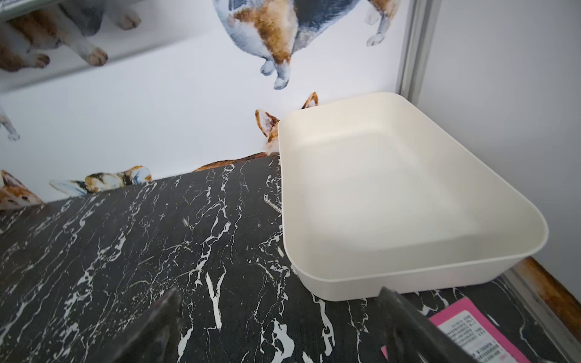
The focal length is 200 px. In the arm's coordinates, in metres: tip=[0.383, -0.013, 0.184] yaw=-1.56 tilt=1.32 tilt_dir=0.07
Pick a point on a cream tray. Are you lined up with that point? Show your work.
Cream tray: pixel (351, 194)
Going straight down, the gripper lands: below the picture
Offset right in the picture ≈ 0.082 m
Offset up in the picture ≈ 0.213 m
Picture right, in the arm's axes = (cos(yaw), sin(yaw)) = (cos(-1.56), sin(-1.56)) = (0.011, -1.000)
Picture up, in the arm's axes = (-sin(yaw), cos(yaw)) = (1.000, 0.011)
Move = offset right · picture right + offset up · picture up = 0.082 · (0.011, -1.000) + 0.213 · (1.000, 0.011) = (0.214, -0.080) m
Target = tip + move = (0.383, -0.013) + (0.214, -0.080) = (0.597, -0.093) m
Length of the move = √(0.214² + (-0.080)²) = 0.228 m
Lined up (within 0.02 m)? 0.228 ≥ 0.02, so no
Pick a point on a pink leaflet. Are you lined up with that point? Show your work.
Pink leaflet: pixel (468, 326)
Going straight down, the gripper lands: below the picture
Offset right in the picture ≈ 0.149 m
Offset up in the picture ≈ 0.027 m
Picture right, in the arm's axes = (cos(yaw), sin(yaw)) = (cos(-1.56), sin(-1.56)) = (0.011, -1.000)
Picture up, in the arm's axes = (-sin(yaw), cos(yaw)) = (1.000, 0.011)
Move = offset right · picture right + offset up · picture up = 0.149 · (0.011, -1.000) + 0.027 · (1.000, 0.011) = (0.029, -0.149) m
Target = tip + move = (0.383, -0.013) + (0.029, -0.149) = (0.412, -0.162) m
Length of the move = √(0.029² + (-0.149)²) = 0.152 m
Lined up (within 0.02 m)? 0.152 ≥ 0.02, so no
